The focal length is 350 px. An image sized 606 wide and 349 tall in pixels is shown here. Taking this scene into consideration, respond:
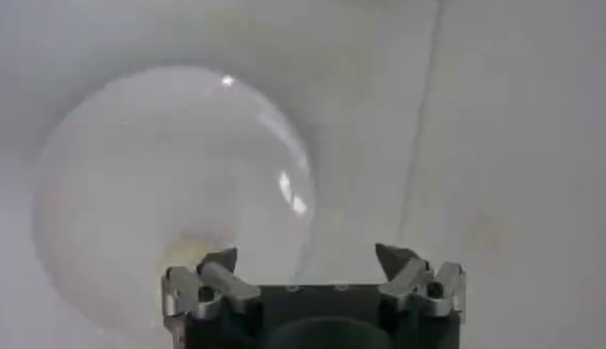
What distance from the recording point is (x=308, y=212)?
473 millimetres

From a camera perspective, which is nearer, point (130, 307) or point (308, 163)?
point (130, 307)

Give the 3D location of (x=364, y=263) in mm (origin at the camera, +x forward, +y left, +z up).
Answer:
(515, -90, -131)

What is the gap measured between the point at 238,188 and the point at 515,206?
1.198ft

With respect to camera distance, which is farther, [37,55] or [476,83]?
[476,83]

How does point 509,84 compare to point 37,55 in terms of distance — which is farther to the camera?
point 509,84

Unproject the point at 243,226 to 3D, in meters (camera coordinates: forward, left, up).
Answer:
(0.438, 0.076, -0.066)

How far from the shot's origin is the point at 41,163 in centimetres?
34.5

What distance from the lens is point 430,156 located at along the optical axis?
495 millimetres

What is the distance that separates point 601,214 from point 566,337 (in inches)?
7.08

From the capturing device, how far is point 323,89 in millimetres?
472

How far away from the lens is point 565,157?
485 millimetres

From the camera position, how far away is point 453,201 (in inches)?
17.96

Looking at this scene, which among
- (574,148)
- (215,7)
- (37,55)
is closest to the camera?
(37,55)

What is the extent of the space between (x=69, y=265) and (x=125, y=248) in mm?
58

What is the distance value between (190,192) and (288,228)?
0.448ft

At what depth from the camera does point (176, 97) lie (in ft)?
1.297

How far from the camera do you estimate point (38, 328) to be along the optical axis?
35.4 cm

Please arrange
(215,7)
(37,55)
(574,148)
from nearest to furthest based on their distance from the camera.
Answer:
(37,55) < (215,7) < (574,148)

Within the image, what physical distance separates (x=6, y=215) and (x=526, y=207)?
2.014 ft

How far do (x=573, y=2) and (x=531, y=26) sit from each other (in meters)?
0.073

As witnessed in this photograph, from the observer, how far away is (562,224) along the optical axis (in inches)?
18.66

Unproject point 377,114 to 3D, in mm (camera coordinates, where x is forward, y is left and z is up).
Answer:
(510, -110, 89)
